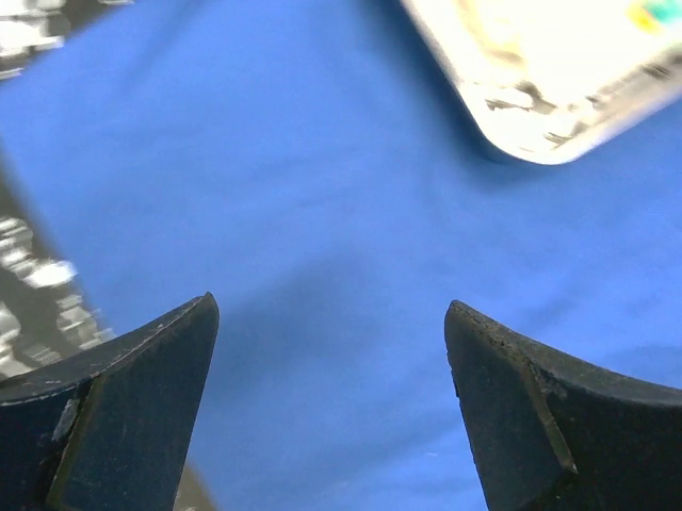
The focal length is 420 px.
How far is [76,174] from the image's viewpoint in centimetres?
25.3

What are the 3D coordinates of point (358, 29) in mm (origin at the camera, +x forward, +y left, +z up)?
(245, -15, 135)

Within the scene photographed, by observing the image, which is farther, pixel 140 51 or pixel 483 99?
pixel 140 51

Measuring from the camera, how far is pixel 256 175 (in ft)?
0.816

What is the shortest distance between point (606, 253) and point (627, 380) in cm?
19.3

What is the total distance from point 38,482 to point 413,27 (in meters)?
0.266

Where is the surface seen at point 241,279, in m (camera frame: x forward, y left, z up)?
(0.249, 0.055, -0.013)

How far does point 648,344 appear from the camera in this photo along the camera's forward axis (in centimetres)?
24.0

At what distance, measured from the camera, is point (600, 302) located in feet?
0.791

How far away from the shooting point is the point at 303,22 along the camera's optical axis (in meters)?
0.245

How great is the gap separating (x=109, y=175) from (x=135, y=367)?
201 mm

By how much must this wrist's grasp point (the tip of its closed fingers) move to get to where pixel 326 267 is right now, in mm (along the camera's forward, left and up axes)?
(98, 2, 13)

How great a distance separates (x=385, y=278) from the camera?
24.5 cm

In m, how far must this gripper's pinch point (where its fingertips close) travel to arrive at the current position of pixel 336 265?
0.098

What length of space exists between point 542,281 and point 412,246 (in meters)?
0.079

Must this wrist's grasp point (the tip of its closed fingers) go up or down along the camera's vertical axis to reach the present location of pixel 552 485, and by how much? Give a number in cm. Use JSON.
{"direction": "down", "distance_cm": 2.3}

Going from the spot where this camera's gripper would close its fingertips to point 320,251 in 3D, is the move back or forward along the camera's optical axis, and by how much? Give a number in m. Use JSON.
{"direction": "forward", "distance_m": 0.098}

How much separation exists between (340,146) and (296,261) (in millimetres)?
72

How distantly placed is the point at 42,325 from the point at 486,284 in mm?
273

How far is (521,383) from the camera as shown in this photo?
0.288 ft

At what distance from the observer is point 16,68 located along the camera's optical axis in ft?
0.843

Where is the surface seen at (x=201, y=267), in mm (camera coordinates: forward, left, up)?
(250, 79, -6)

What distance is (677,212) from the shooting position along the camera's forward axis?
23.9 centimetres

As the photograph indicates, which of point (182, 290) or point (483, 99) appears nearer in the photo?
point (483, 99)
